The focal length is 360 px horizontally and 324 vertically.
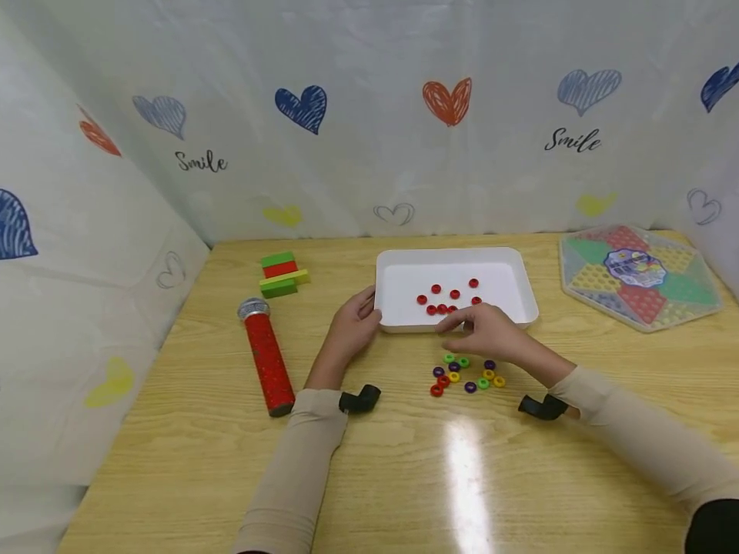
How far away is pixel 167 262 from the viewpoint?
2.141 feet

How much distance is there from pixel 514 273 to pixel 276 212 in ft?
1.550

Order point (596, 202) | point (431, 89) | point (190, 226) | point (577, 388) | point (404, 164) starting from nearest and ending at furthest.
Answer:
point (577, 388), point (431, 89), point (404, 164), point (596, 202), point (190, 226)

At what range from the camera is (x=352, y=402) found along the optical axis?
1.657 feet

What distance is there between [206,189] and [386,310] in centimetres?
40.3

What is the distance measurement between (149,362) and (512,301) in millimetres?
612

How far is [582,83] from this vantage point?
481 mm

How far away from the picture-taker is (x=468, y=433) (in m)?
0.481

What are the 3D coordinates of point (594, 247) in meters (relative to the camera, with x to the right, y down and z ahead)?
(0.449, -0.066, 0.676)

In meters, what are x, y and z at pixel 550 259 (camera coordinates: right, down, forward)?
(0.367, -0.040, 0.696)

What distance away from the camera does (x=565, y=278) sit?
25.14 inches

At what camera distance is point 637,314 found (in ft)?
1.865

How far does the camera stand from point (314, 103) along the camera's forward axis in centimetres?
51.7

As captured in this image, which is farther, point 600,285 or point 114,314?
point 600,285

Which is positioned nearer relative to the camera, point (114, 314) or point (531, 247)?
point (114, 314)

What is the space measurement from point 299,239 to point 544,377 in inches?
22.56

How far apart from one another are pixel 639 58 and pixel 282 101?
1.601ft

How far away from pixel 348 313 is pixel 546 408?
12.31 inches

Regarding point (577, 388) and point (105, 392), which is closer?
point (577, 388)

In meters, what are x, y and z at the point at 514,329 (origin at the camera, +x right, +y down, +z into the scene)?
(0.185, 0.074, 0.441)

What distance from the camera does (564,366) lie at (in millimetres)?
411

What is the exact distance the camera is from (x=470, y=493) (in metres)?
0.434

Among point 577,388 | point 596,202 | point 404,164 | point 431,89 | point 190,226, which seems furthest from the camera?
point 190,226
